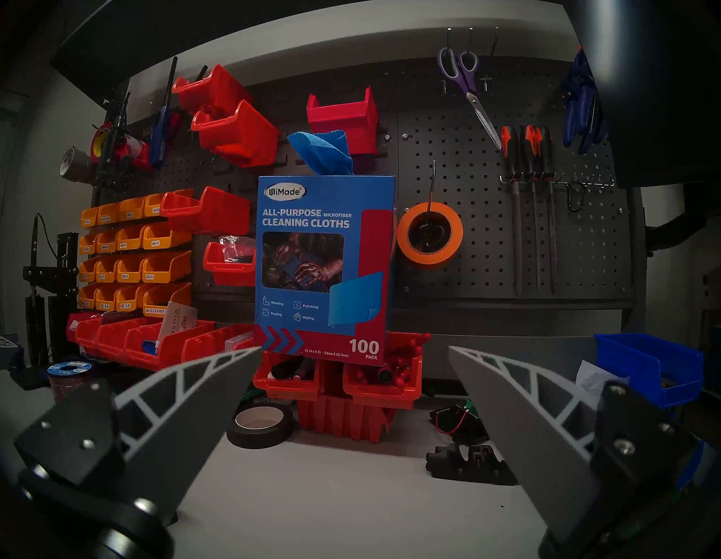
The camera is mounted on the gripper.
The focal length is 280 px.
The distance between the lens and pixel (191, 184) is 64.1 cm.
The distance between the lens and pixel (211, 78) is 44.8 cm.
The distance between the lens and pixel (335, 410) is 41.9 cm.
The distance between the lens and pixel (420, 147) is 52.2 cm.
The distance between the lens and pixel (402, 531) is 24.2 cm.
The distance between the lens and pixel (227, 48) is 75.5 cm.
